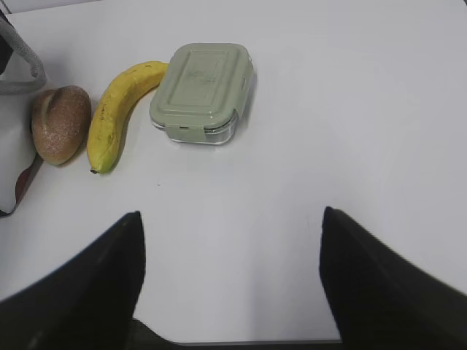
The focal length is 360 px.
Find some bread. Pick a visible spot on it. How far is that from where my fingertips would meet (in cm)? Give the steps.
Where the fingertips would meet: at (231, 236), depth ≈ 12.1 cm
Bread: at (60, 120), depth ≈ 43.2 cm
Ahead = object depth - fingertip depth = 43.2 - 12.1 = 31.1 cm
Right of the fingertips ≈ -20.8 cm
Down from the fingertips ≈ -7.5 cm
Total distance = √(ahead² + right² + down²) = √(31.1² + (-20.8)² + (-7.5)²) = 38.2 cm
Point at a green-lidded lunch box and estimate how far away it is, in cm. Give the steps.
Position in the image: (200, 98)
Opposite edges: (162, 81), (245, 102)
Span in the image = √((245 - 162)² + (102 - 81)²) = 86 px
Physical span ≈ 10.5 cm
Depth = focal length × physical span / span in the image = 360 × 10.5 / 86 = 44.0 cm
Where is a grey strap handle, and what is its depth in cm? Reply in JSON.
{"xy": [9, 87], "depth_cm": 39.7}
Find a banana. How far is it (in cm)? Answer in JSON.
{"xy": [133, 83], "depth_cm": 48.7}
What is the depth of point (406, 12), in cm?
53.7
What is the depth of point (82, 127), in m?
0.449
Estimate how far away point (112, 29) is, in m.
0.629
